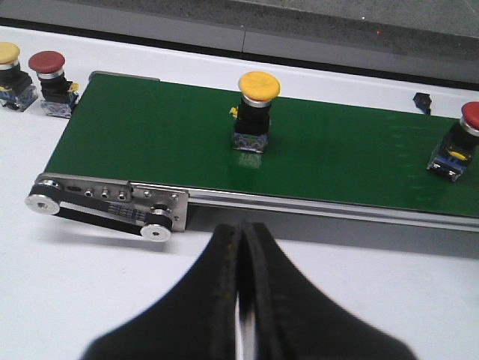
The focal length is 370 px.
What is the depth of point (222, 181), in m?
0.342
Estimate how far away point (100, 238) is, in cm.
36.2
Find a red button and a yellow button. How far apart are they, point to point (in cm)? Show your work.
Red button: pixel (46, 61), depth ≈ 41.4 cm
Yellow button: pixel (260, 86), depth ≈ 32.2 cm
Difference in the image plane ≈ 23.9 cm
Depth difference = 41.4 - 32.2 = 9.2 cm
Total distance = √(difference in the image plane² + depth difference²) = √(23.9² + 9.2²) = 25.6 cm
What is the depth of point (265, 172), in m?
0.355
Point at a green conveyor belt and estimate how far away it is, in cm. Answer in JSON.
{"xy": [135, 129], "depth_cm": 37.1}
